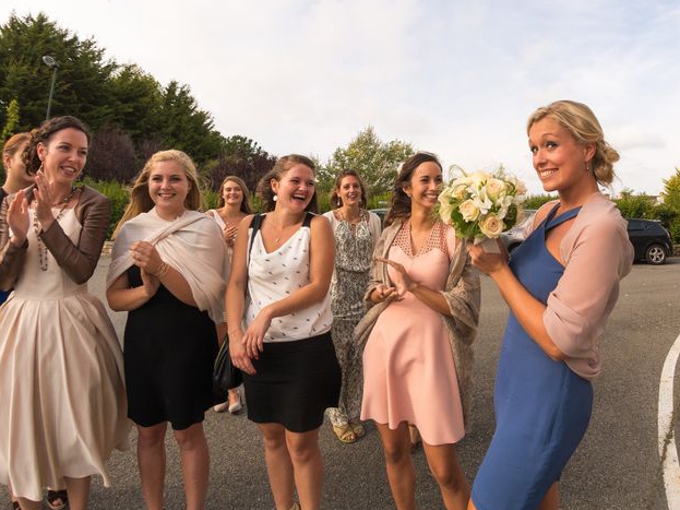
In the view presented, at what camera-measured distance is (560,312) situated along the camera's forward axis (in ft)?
5.08

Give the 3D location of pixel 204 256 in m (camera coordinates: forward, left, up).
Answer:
(2.82, 0.79, -0.01)

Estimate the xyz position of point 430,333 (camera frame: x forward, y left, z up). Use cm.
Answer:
(264, -50, -43)

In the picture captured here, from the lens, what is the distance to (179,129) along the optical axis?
4513cm

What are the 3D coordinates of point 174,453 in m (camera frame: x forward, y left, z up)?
(3.78, 1.31, -1.57)

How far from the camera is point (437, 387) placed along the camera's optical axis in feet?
8.40

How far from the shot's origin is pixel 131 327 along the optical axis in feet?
8.81

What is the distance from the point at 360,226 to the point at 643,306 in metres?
7.77

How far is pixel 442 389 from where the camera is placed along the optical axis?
2570 mm

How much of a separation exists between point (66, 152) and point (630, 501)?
4021 millimetres

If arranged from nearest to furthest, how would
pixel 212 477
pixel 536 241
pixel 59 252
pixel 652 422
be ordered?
pixel 536 241 → pixel 59 252 → pixel 212 477 → pixel 652 422

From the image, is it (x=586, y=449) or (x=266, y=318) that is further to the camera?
(x=586, y=449)

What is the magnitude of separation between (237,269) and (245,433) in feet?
6.65

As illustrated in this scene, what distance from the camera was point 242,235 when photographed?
9.25 ft

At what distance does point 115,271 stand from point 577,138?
242cm

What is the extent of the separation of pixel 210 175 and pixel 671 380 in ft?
88.3

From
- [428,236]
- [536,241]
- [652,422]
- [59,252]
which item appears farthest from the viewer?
[652,422]

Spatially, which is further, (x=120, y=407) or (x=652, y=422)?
(x=652, y=422)

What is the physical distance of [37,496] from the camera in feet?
8.16

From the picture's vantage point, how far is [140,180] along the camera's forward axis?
9.74 ft

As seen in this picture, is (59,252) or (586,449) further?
(586,449)

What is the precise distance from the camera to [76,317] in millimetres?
2617

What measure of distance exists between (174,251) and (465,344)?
1723mm
